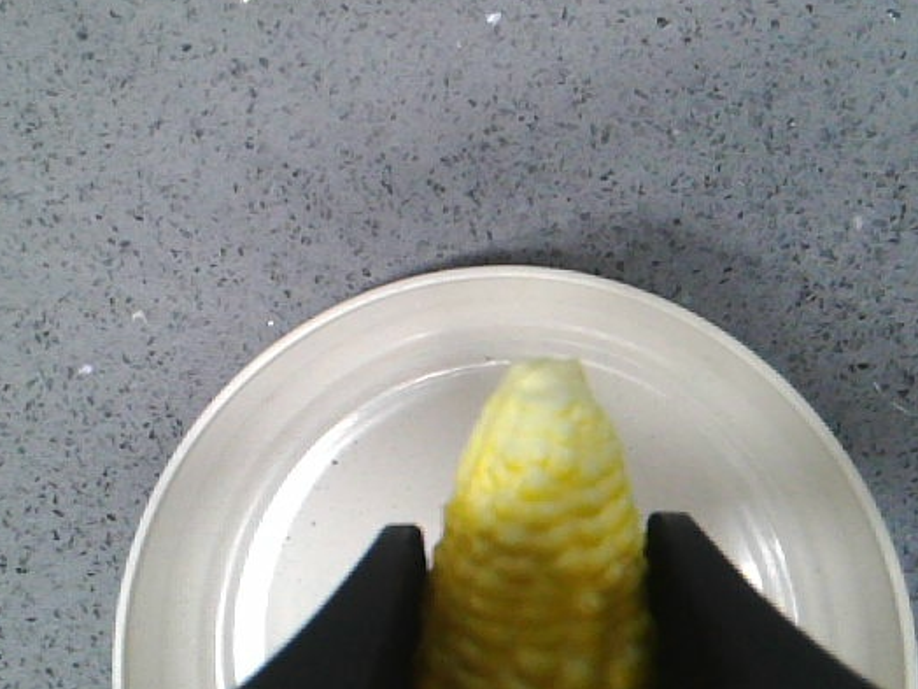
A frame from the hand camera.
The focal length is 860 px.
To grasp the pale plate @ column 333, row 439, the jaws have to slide left.
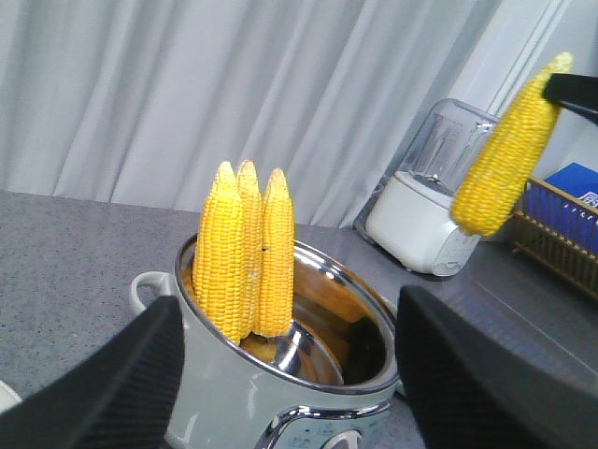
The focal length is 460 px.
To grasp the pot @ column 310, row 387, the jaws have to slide right.
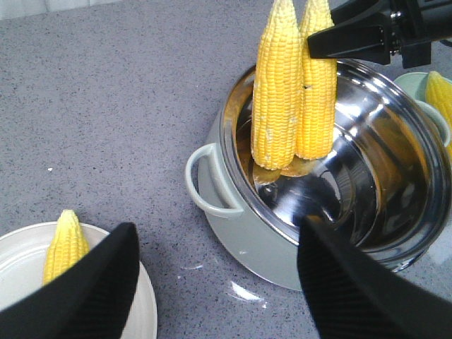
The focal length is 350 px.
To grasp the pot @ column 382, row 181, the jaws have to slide right.
